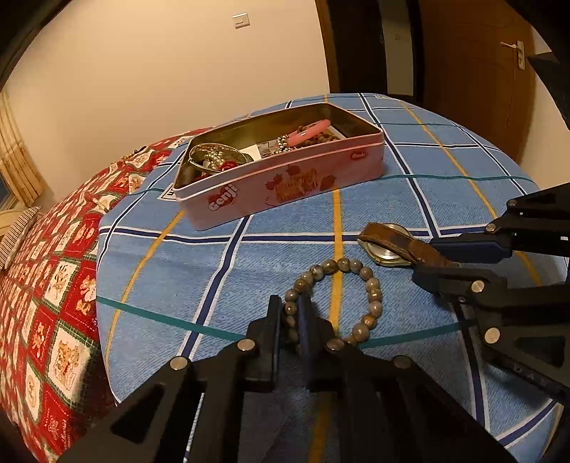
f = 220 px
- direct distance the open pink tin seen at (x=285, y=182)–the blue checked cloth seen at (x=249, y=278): 8.6 cm
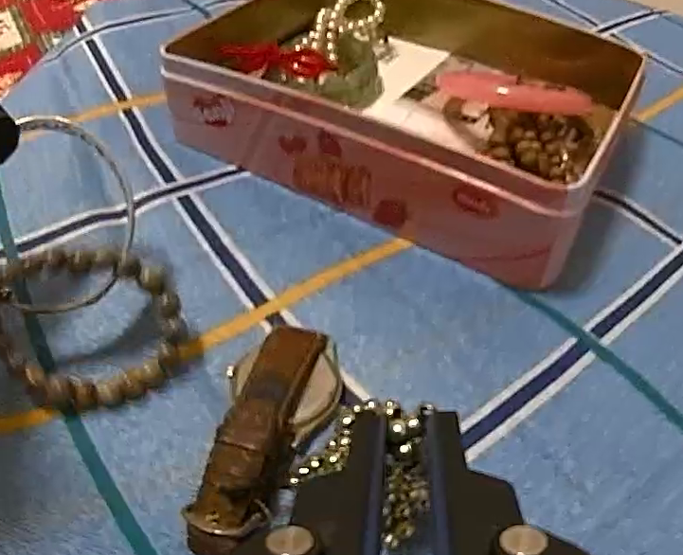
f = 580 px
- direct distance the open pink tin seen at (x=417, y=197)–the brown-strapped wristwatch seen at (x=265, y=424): 10.0 cm
